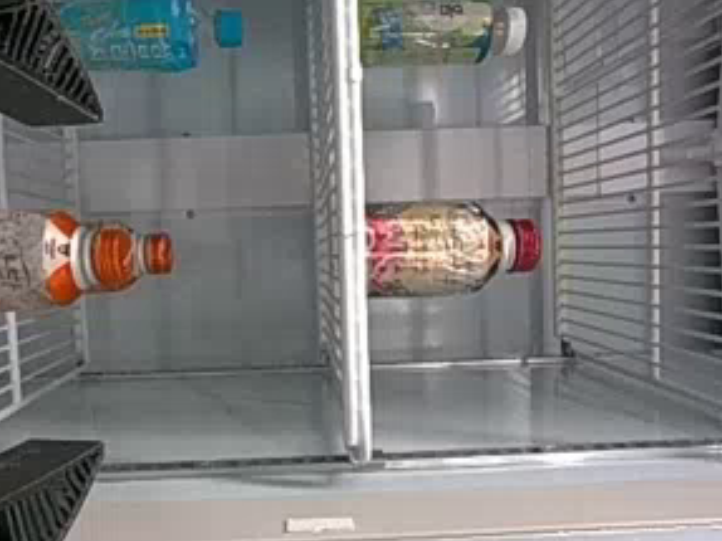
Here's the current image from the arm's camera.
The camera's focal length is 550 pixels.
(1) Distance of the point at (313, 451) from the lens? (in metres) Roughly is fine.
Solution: 0.38 meters
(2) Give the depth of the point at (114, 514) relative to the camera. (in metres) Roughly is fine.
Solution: 0.28 meters
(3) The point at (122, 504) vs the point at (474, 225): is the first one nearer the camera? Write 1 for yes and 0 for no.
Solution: 1
